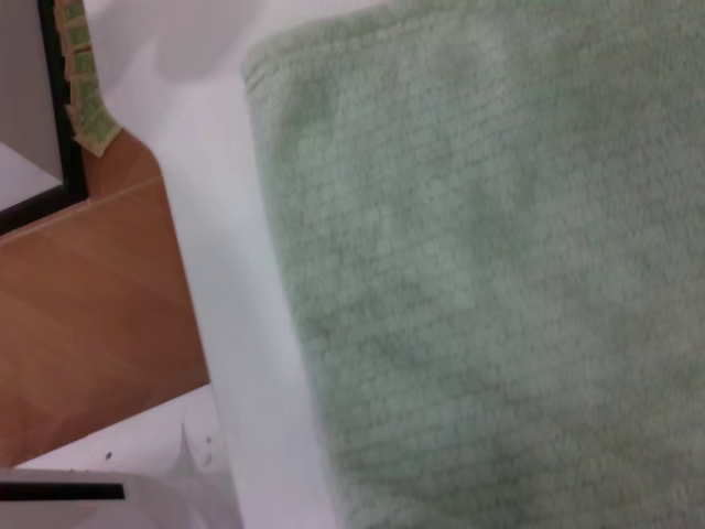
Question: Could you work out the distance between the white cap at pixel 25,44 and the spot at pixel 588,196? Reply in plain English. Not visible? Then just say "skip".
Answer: skip

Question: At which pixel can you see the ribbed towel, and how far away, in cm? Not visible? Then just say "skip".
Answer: 497,276, 29.0 cm

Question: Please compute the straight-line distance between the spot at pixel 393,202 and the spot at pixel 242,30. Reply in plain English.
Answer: About 14.2 cm.

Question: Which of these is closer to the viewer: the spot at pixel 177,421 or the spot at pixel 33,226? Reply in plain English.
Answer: It looks like the spot at pixel 177,421 is nearer.

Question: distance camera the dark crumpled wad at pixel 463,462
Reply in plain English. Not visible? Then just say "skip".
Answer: skip

